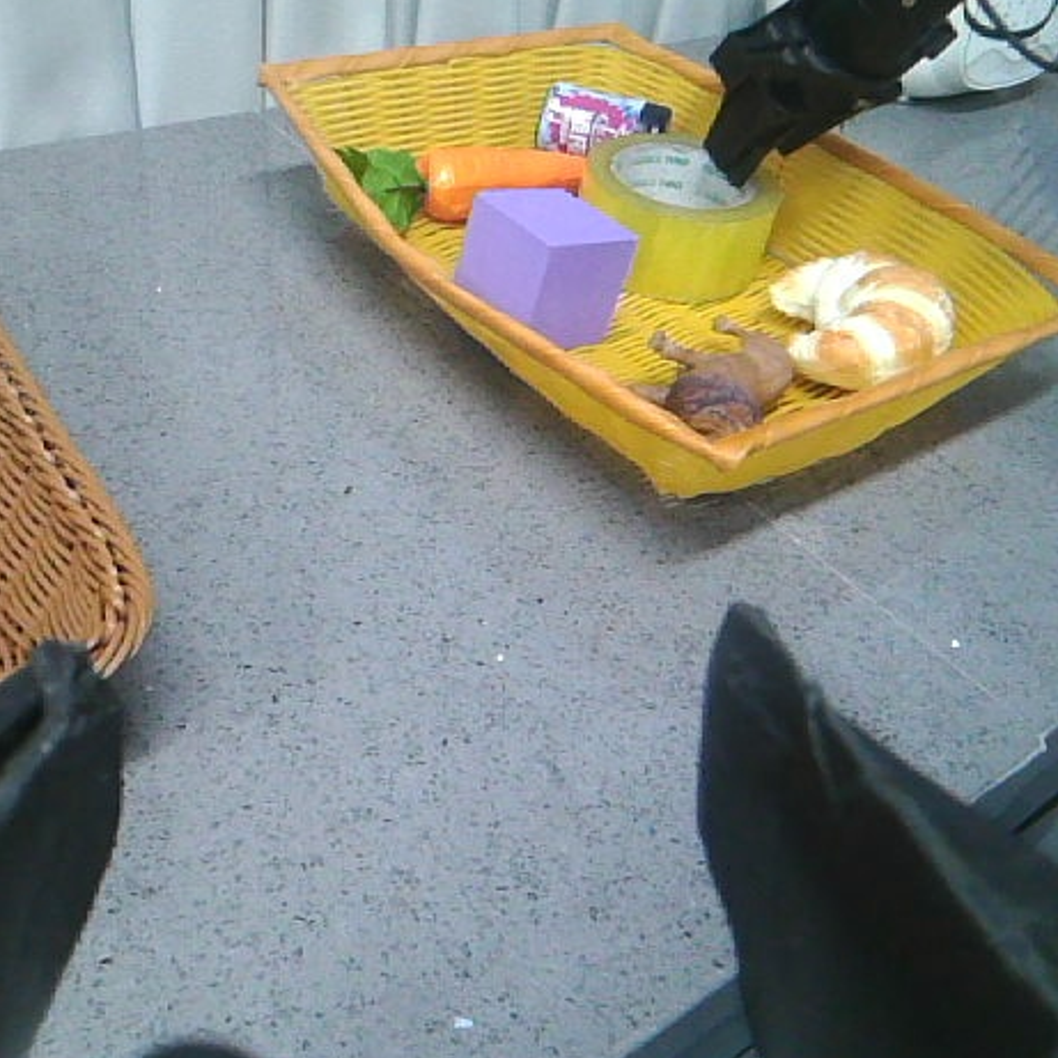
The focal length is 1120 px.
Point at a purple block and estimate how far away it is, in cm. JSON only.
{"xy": [545, 255], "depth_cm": 52.0}
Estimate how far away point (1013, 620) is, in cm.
45.8
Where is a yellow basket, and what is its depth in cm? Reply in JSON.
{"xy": [418, 97], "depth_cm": 69.8}
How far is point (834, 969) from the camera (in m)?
0.088
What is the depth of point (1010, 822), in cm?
41.9
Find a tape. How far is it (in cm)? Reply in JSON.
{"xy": [703, 228], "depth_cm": 59.6}
